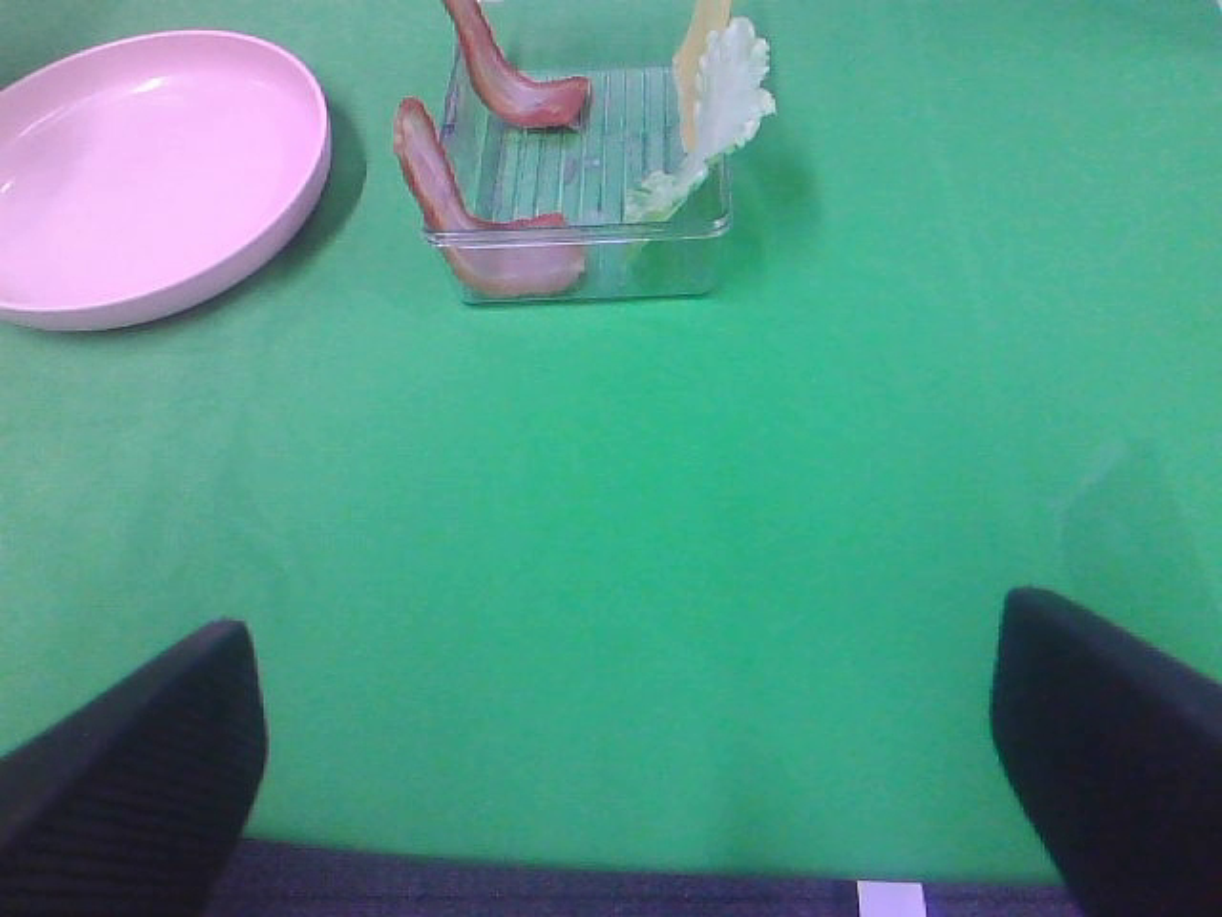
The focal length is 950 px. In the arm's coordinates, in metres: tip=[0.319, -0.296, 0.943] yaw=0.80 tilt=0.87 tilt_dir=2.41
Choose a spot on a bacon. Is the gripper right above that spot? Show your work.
Bacon: at (527, 104)
Going straight down, the gripper lands at: (620, 844)
Gap right in the image ≈ -0.046 m
Gap up in the image ≈ 0.360 m
Image right, in the arm's axes = (cos(yaw), sin(yaw)) = (cos(0.80), sin(0.80)) = (0.697, 0.717)
Image up, in the arm's axes = (-sin(yaw), cos(yaw)) = (-0.717, 0.697)
Move = gap right * image right + gap up * image up = -0.046 * (0.697, 0.717) + 0.360 * (-0.717, 0.697) = (-0.290, 0.218) m
Goal = tip + move = (0.319, -0.296) + (-0.290, 0.218) = (0.029, -0.078) m
Distance to move = sqrt((-0.290)^2 + 0.218^2) = 0.363 m
Lined up (within 0.02 m)? 0.363 >= 0.02, so no
